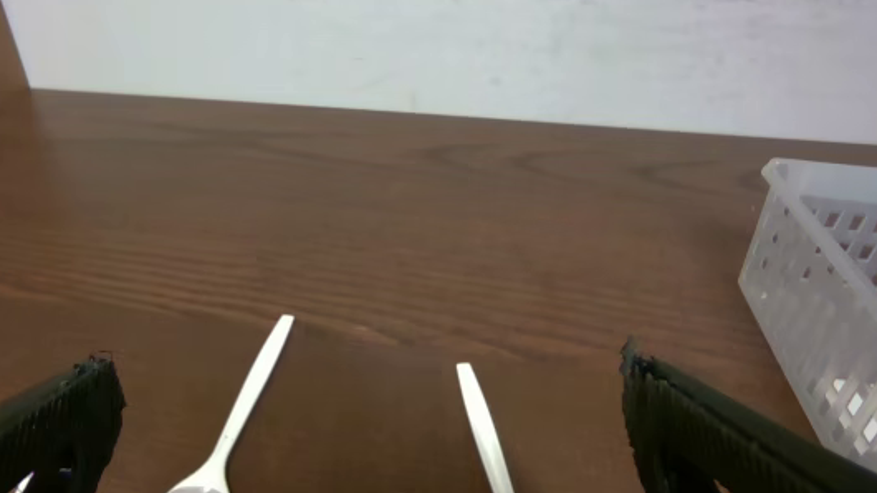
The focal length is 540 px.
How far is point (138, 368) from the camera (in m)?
0.304
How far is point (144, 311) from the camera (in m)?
0.343
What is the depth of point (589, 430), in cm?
27.3
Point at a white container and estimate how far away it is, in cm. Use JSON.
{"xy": [816, 285], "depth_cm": 27.2}
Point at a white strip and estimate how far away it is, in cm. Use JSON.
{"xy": [485, 435], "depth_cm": 27.0}
